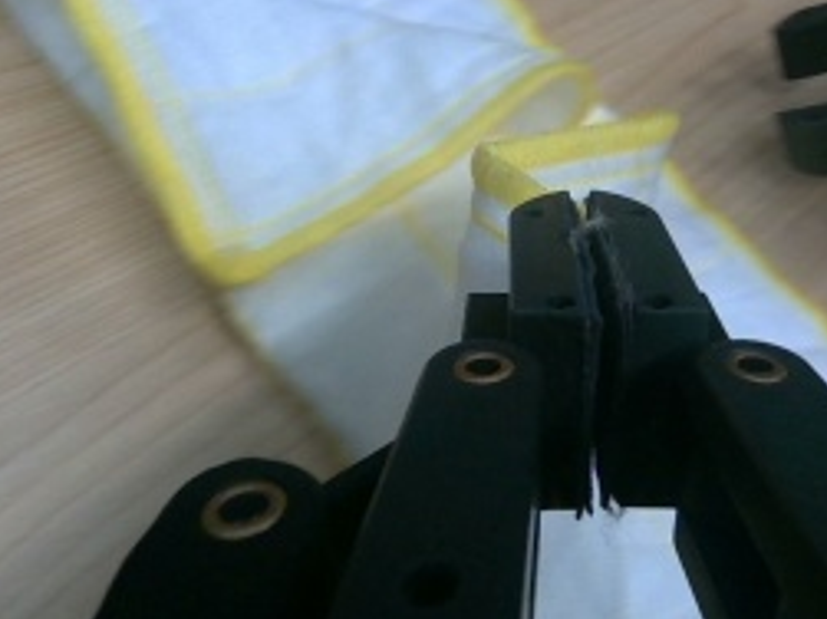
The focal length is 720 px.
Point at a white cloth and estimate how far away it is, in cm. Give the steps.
Position in the image: (291, 97)
Opposite edges: (284, 375), (593, 99)
Size in pixels = sqrt((593 - 284)^2 + (375 - 99)^2) = 414 px
Real size ≈ 11.2 cm
Distance from the camera = focal length * real size / size in pixels = 720 * 11.2 / 414 = 19.5 cm
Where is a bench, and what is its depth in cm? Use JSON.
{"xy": [11, 380], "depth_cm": 15.0}
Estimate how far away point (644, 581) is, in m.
0.159
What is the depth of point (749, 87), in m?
0.270
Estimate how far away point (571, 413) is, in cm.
8.1
